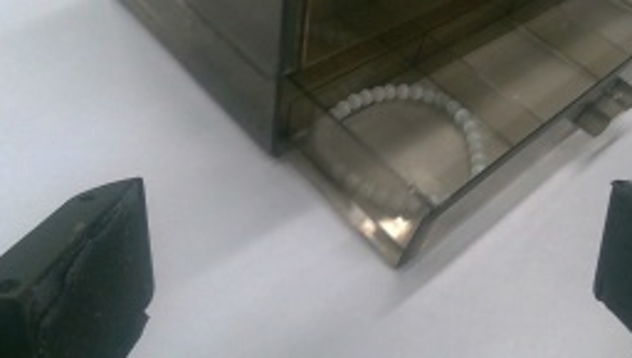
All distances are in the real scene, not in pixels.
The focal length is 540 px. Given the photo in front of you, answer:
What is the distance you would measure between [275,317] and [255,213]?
0.127 feet

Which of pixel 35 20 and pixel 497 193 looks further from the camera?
pixel 35 20

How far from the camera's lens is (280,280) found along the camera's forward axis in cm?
16.9

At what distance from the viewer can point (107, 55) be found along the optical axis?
0.742 feet

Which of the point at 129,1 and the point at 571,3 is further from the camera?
the point at 571,3

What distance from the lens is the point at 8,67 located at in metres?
0.21

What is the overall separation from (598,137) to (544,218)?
5.8 centimetres

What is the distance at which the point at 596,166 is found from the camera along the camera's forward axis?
21.7 centimetres

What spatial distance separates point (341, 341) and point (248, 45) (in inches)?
3.80

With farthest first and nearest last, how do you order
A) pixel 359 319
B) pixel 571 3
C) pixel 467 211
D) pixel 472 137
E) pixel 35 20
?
pixel 571 3 > pixel 35 20 > pixel 472 137 > pixel 467 211 > pixel 359 319

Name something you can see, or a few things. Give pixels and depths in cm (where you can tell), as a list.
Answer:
- drawer (536, 134): 18.0 cm
- bracelet (413, 97)

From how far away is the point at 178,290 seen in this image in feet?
0.53

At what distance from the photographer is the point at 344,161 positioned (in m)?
0.17

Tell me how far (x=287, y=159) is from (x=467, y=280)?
7.6 centimetres

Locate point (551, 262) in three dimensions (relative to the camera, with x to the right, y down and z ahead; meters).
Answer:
(0.082, 0.029, 0.184)

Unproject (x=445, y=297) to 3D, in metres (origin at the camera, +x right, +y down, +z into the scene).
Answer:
(0.042, 0.038, 0.171)

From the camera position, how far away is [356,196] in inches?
6.97

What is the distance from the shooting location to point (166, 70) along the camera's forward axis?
22.4cm
